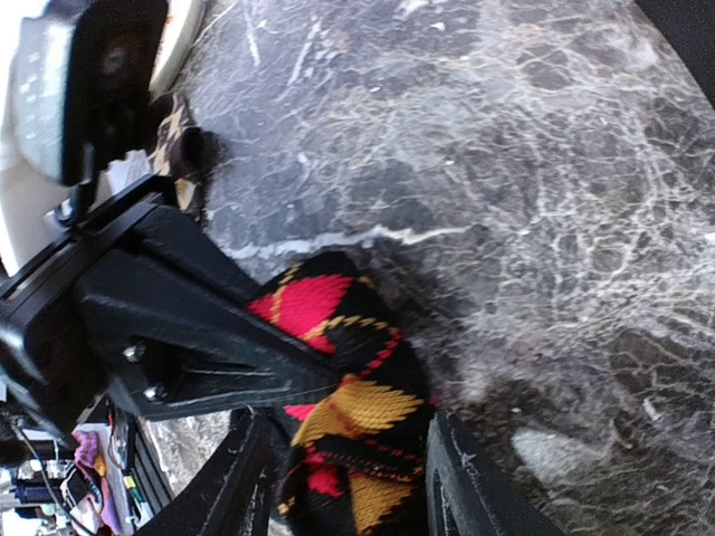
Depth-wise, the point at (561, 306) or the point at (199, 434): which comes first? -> The point at (561, 306)
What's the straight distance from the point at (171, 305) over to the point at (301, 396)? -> Roughly 0.047 m
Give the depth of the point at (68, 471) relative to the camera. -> Roughly 0.451 m
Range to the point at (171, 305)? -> Roughly 0.096 m
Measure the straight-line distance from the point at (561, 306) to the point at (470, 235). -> Roughly 0.033 m
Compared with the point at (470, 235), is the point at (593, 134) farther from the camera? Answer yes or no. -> No
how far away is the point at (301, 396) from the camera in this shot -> Roughly 0.111 m
